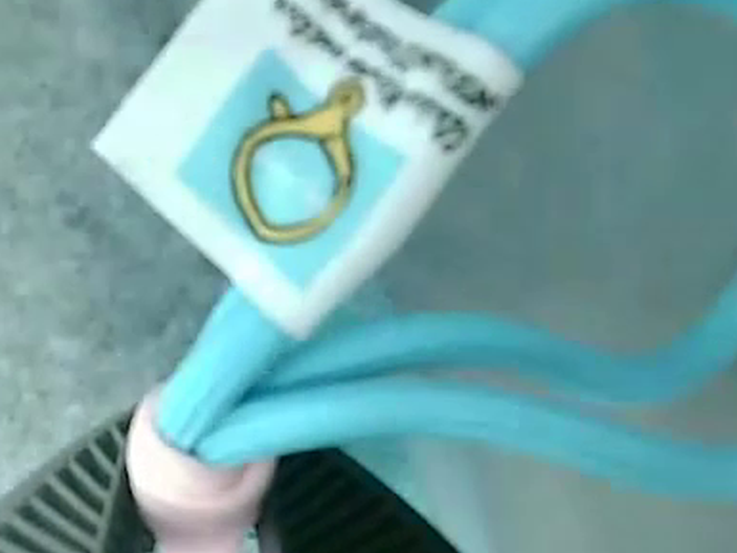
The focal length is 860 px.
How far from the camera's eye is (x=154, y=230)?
115 millimetres

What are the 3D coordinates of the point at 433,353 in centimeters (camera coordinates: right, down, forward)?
(0.7, 0.9, 10.0)

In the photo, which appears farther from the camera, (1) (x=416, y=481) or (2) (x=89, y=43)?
(1) (x=416, y=481)

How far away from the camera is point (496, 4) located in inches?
3.16

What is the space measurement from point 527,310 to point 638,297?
1.5 cm

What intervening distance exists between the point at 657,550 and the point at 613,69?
0.274ft

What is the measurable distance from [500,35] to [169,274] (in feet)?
0.192

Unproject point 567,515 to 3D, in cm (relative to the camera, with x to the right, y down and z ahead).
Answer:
(3.2, 3.9, 14.5)

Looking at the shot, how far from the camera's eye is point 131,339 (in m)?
0.121

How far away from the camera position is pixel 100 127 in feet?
0.353

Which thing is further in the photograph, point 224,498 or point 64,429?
point 64,429

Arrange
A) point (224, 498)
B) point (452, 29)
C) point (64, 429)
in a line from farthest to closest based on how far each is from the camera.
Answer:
point (64, 429) → point (224, 498) → point (452, 29)

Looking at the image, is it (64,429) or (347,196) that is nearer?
(347,196)

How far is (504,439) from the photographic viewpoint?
3.91 inches

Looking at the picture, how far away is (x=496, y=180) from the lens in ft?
0.384

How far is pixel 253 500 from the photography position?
103 mm

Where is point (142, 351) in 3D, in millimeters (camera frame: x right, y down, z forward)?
(-33, 11, 122)

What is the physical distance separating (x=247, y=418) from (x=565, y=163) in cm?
5.4

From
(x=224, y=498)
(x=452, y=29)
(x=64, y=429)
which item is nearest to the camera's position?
(x=452, y=29)

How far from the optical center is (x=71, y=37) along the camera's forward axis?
0.103 m

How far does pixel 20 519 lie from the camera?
0.095m

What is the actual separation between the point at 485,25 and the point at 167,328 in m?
0.064

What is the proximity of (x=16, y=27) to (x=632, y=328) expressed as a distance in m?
0.093
